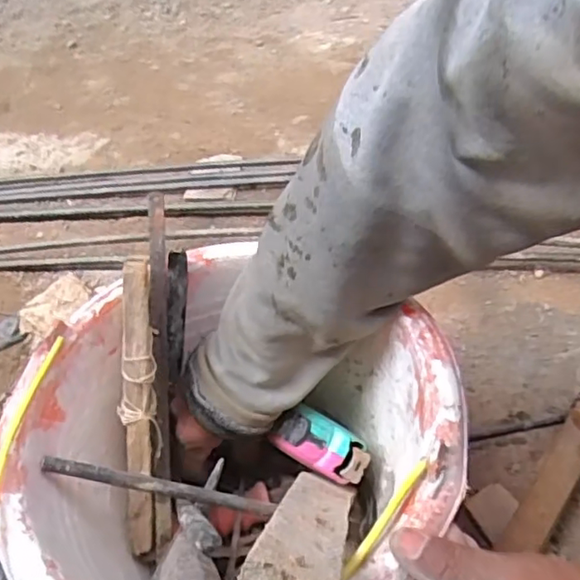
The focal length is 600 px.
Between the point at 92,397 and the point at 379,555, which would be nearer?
the point at 379,555

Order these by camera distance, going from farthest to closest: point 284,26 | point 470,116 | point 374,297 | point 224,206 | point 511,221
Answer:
point 284,26 → point 224,206 → point 374,297 → point 511,221 → point 470,116

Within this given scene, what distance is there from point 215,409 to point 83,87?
30.77 inches

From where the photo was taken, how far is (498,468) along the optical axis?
535 mm

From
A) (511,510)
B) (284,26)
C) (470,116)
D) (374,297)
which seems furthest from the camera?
(284,26)

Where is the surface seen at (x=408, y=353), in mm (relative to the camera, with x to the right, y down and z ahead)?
(79, 42, 406)

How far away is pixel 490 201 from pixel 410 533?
0.585ft

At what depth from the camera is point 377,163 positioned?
0.326m

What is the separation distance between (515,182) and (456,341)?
0.337 m

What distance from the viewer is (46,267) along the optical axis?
2.381 feet

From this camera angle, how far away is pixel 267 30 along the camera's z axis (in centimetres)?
113.5

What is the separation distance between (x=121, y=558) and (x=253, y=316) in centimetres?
19.8

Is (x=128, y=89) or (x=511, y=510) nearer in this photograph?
(x=511, y=510)

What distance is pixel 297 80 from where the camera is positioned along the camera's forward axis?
1.021 metres

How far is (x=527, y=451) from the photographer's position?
0.545 meters

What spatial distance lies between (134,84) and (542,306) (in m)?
0.737

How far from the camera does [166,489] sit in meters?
0.403

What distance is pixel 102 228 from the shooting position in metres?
0.789

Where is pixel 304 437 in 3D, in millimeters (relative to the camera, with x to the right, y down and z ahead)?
(11, 111, 458)

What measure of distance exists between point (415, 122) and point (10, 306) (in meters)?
0.568

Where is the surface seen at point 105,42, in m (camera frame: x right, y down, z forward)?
(-0.347, -0.465, 1.121)

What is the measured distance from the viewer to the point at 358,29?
3.680 ft

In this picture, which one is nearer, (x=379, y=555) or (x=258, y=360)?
(x=379, y=555)
